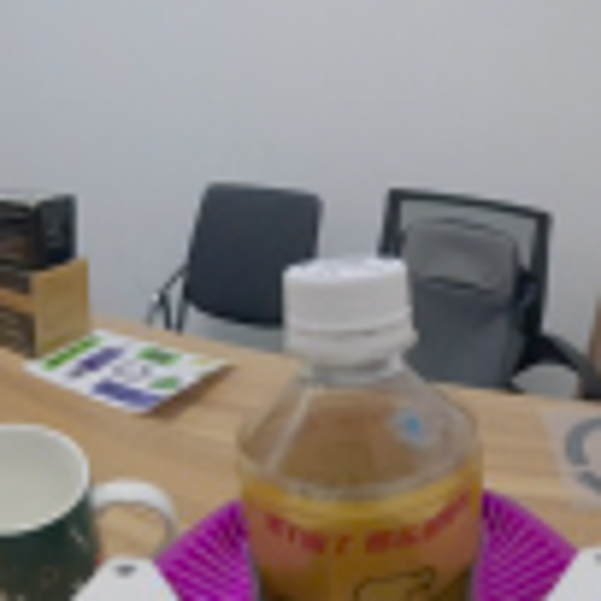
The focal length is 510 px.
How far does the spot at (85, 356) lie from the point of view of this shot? The spot at (85, 356) sits about 540 millimetres away.
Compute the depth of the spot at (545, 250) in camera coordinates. Maybe 1154 millimetres.
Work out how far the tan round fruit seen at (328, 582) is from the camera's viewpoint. I can't see the tan round fruit here.
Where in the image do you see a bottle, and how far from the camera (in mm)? (362, 509), 90 millimetres
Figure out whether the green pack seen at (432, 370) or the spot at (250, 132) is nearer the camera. I'd need a view that shows the green pack, and this one doesn't.
